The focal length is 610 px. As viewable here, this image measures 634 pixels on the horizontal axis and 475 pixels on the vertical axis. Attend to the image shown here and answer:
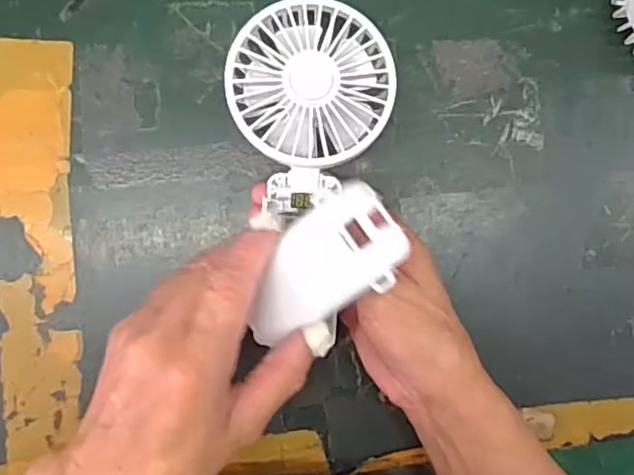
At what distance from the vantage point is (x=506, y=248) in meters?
0.37

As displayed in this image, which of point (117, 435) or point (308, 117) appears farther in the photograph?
point (308, 117)

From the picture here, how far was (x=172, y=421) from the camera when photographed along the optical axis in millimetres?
257

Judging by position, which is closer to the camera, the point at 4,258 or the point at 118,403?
the point at 118,403

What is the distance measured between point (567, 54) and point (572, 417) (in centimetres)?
22.5

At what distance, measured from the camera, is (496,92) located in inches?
14.16

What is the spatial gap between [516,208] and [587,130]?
66mm

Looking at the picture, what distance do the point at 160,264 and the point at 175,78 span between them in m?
0.11

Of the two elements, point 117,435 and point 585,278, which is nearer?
point 117,435

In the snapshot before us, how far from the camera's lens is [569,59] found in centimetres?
36.0

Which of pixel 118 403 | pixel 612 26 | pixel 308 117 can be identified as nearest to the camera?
pixel 118 403

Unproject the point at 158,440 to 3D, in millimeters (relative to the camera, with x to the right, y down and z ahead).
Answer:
(-65, 84, 261)

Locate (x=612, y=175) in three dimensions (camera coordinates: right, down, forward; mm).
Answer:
(184, -38, 365)

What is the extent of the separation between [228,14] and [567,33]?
204 mm

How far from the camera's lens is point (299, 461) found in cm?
37.2

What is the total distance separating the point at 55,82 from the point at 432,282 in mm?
240

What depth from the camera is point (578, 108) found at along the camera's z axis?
363 mm

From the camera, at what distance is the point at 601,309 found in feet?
1.21

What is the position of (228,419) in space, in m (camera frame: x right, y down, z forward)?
(-0.038, 0.080, 0.276)

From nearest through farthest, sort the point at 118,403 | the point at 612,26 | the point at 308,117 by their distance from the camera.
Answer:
the point at 118,403 → the point at 308,117 → the point at 612,26

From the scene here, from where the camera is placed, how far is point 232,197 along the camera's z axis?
36.4 centimetres

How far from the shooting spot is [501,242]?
0.36m

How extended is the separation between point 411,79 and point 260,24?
0.319ft
